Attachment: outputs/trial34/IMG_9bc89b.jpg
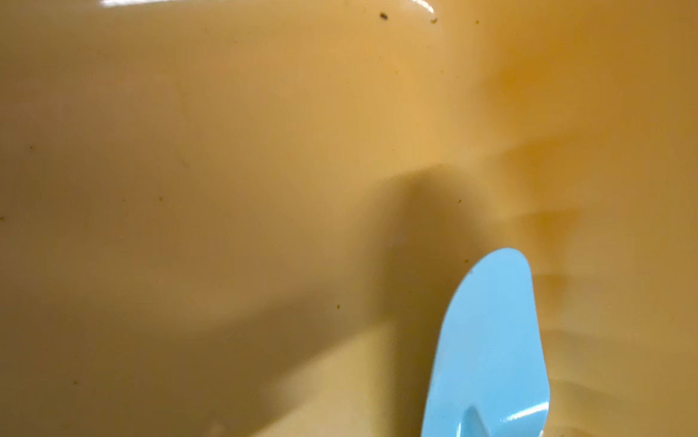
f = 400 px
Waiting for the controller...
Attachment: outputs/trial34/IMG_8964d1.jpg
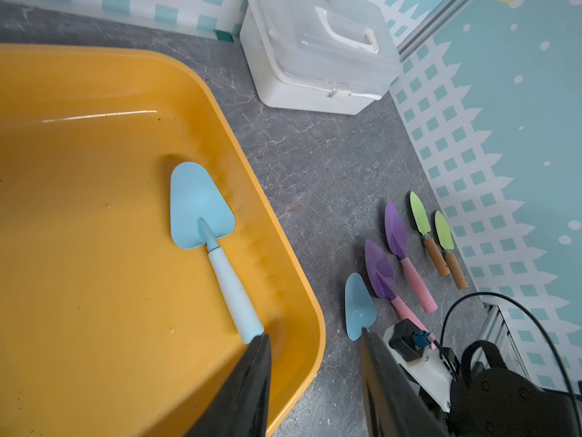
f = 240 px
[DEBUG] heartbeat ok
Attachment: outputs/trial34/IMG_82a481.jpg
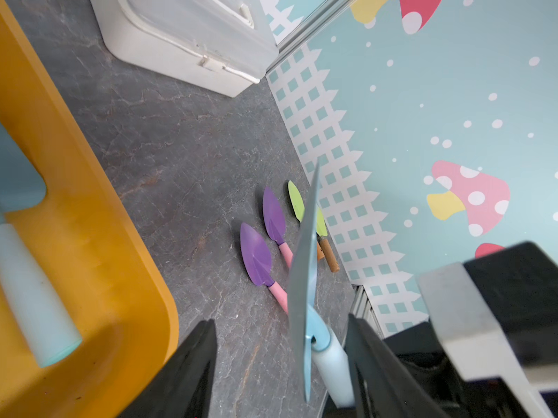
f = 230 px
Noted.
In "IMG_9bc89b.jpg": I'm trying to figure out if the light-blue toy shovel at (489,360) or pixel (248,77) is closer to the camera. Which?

pixel (248,77)

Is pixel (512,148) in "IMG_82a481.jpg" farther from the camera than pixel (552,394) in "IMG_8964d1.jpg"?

yes

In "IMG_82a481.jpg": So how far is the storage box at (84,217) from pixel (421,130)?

68.5 centimetres

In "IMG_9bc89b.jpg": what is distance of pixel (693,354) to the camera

10.1 centimetres

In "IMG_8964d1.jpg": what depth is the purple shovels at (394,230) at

49.3 centimetres

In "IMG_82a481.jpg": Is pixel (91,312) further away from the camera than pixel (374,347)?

yes

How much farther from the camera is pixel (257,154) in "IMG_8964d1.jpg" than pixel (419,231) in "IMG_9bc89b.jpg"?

25.0 centimetres

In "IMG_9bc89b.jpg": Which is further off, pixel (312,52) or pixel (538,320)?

pixel (538,320)

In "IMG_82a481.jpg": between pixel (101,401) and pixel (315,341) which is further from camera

pixel (101,401)

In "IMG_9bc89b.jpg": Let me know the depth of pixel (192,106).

9.9 centimetres

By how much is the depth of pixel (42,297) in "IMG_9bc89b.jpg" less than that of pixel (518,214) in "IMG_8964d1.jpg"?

47.5 centimetres

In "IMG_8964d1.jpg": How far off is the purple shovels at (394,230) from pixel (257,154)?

31.4 centimetres

